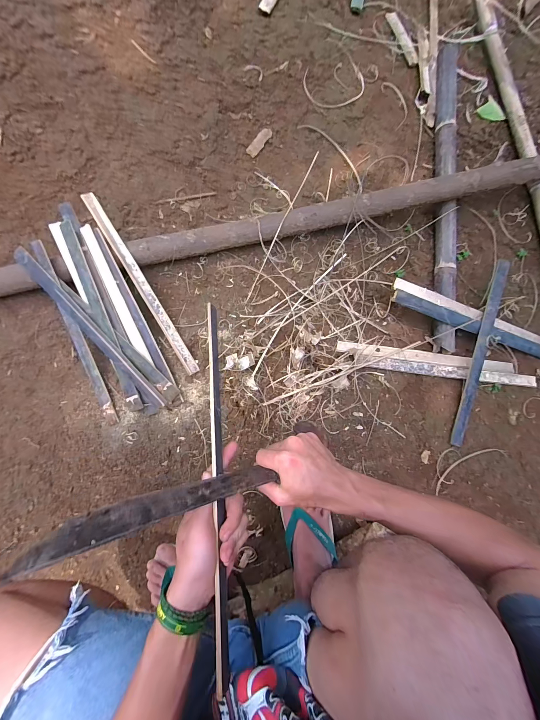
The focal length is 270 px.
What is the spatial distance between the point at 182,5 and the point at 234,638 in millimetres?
1395

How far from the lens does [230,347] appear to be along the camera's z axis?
2.118 feet

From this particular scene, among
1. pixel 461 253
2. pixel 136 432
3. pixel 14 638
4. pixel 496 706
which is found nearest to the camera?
pixel 496 706

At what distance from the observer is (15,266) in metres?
0.605

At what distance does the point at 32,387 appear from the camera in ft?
2.080

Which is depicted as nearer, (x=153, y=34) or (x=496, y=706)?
(x=496, y=706)

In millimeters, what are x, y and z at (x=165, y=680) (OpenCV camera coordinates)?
(-104, 318, 272)

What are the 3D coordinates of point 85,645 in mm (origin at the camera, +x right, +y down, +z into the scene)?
(-202, 313, 300)

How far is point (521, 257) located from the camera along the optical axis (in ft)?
2.314

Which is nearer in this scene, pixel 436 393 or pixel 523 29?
pixel 436 393

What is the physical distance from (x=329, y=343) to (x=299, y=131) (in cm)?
56.7

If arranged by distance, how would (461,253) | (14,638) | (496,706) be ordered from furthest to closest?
(461,253), (14,638), (496,706)

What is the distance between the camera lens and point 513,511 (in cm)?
64.2

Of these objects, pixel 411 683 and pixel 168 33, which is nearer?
pixel 411 683

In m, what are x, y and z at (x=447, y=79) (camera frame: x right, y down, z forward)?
(0.463, -0.734, 0.715)

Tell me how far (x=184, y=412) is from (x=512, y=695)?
1.900 ft

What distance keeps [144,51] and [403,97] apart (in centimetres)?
69.6

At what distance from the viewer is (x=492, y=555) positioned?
0.308 meters

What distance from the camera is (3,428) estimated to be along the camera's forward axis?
2.060 feet

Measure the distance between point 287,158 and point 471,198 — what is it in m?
0.503

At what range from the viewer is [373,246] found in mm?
699

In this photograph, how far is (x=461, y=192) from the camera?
640 millimetres

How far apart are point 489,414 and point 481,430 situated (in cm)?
4.4
